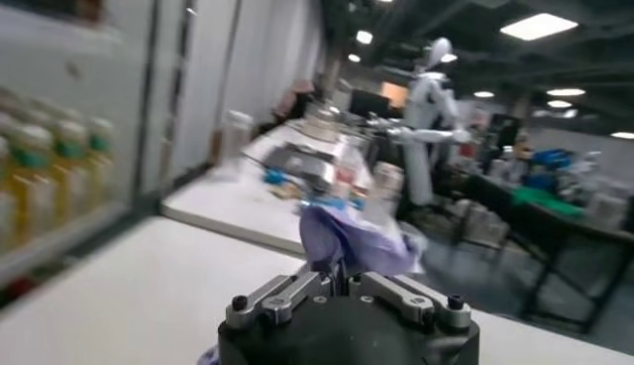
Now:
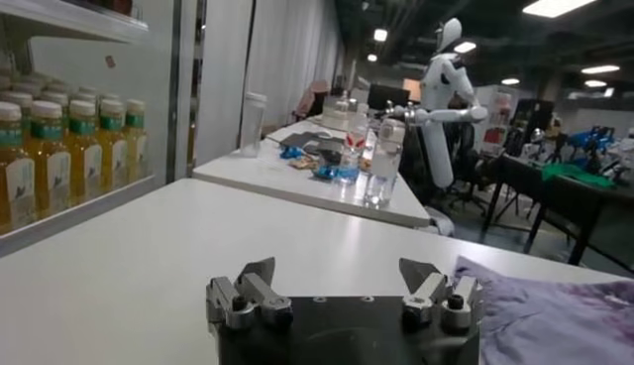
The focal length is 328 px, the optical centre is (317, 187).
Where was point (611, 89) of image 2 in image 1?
[574, 111]
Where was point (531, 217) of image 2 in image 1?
[498, 234]
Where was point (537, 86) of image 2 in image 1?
[508, 102]
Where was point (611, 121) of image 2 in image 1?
[572, 141]
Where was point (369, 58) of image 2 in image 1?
[350, 57]
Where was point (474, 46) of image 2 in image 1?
[454, 57]
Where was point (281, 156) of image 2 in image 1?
[263, 180]
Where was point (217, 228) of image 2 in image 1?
[192, 301]
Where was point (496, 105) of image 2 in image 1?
[472, 120]
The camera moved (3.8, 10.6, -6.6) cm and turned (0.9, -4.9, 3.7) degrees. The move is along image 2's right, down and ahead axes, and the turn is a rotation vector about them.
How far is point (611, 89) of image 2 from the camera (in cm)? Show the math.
In image 1: (574, 111)
Lens distortion: small
Corrected for the turn = (574, 111) rotated by (-0.9, 4.9, -3.7) degrees = (616, 92)
Disparity in x = 616 − 611 = 5 px, too small to triangulate
Depth by eye ≈ 585.7 cm
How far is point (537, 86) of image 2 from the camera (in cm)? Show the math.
In image 1: (508, 102)
Lens distortion: small
Corrected for the turn = (508, 102) rotated by (-0.9, 4.9, -3.7) degrees = (540, 89)
Disparity in x = 540 − 537 = 3 px, too small to triangulate
Depth by eye ≈ 604.9 cm
